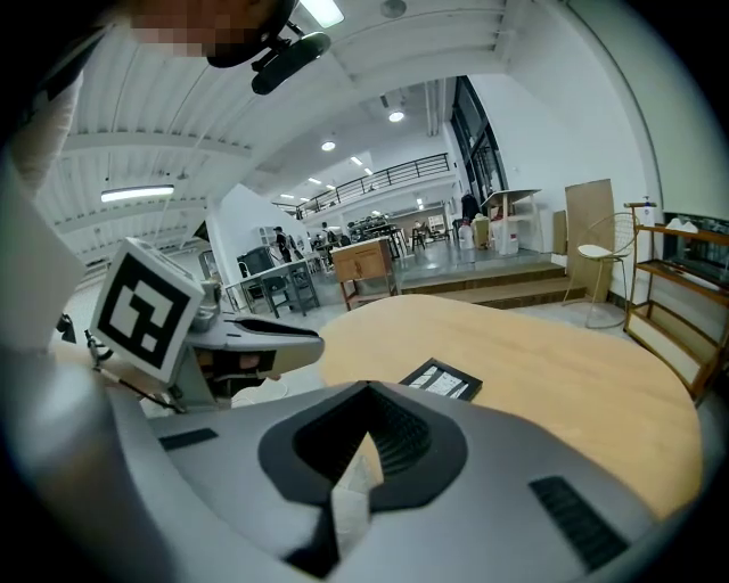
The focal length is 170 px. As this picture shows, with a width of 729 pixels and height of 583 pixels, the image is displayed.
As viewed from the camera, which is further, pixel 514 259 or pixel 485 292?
pixel 514 259

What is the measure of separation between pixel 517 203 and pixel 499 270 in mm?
1657

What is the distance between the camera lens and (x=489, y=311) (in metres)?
0.456

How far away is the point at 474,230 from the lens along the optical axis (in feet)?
8.857

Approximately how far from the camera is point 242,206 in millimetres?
3722

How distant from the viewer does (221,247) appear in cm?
285.6

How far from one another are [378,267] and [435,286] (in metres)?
0.620

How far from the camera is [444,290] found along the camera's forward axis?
167.0 cm

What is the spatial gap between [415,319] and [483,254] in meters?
2.240

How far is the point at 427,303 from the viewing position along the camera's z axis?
639mm

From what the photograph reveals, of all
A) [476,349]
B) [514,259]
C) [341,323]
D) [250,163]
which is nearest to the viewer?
[476,349]

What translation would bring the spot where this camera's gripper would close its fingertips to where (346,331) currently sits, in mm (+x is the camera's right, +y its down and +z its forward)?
(-69, 70, 470)

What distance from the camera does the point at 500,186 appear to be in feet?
9.612

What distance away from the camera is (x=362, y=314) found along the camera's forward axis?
2.250ft

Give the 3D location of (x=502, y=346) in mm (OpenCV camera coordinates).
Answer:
(289, 110, 309)

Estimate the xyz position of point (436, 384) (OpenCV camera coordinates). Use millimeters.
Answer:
(118, 155, 271)

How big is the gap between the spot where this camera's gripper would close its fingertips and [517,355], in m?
0.351

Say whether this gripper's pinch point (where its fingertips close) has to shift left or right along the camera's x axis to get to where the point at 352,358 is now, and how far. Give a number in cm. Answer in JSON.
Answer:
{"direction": "left", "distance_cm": 3.6}

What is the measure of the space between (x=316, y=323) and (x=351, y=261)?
865 mm

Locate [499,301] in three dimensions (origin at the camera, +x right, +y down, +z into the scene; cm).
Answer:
(107.6, 4.4, 122.4)

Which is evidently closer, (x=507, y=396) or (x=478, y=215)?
(x=507, y=396)

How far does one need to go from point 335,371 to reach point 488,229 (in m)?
3.283

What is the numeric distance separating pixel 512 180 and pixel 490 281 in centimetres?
214.6

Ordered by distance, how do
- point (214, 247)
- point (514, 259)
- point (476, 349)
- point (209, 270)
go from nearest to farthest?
1. point (476, 349)
2. point (514, 259)
3. point (214, 247)
4. point (209, 270)

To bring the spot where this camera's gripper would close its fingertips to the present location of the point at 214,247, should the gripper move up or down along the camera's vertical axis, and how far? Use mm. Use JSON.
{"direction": "up", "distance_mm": 1155}

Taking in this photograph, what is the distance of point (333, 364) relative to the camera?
1.372ft

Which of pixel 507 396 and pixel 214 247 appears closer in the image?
pixel 507 396
